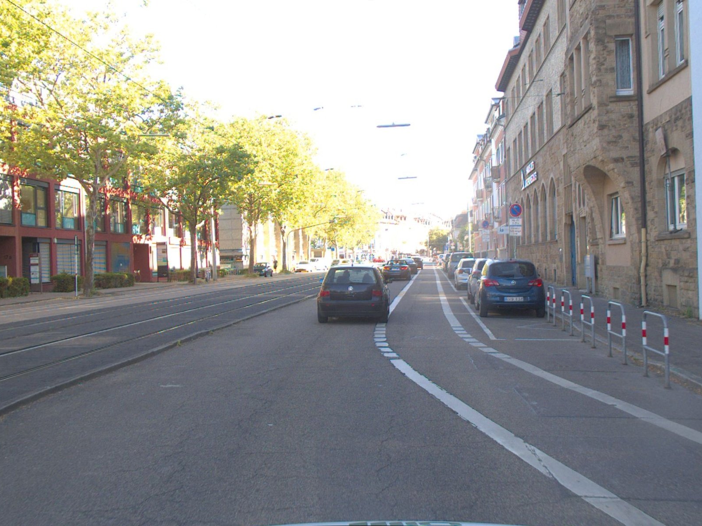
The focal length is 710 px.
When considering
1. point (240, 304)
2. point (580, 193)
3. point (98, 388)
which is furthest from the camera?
point (580, 193)

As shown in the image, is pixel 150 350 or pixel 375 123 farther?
pixel 375 123

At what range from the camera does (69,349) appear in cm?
1187

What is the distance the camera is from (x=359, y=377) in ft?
30.0

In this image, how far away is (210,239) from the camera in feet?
245

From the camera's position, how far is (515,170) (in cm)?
4735

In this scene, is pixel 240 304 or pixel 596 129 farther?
pixel 240 304

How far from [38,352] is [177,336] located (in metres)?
2.54

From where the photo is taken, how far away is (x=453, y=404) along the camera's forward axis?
750cm

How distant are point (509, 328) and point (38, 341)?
372 inches

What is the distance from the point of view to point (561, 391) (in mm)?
8104

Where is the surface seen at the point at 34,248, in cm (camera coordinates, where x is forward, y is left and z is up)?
(4217, 1865, 83)

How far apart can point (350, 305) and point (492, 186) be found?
50379 mm

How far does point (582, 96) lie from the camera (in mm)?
21474

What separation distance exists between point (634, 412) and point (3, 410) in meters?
6.26

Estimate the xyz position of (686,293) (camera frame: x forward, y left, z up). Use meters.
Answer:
(15.92, -7.63, -0.66)

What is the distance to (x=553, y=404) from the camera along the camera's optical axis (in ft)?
24.2

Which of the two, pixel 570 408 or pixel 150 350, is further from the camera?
pixel 150 350

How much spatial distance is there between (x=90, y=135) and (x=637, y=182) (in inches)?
1048

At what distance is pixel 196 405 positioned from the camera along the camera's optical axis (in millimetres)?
7524

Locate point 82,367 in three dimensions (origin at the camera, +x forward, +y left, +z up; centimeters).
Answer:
(969, 363, -134)

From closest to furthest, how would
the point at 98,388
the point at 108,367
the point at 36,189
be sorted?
the point at 98,388 → the point at 108,367 → the point at 36,189

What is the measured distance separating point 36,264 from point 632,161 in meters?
33.0
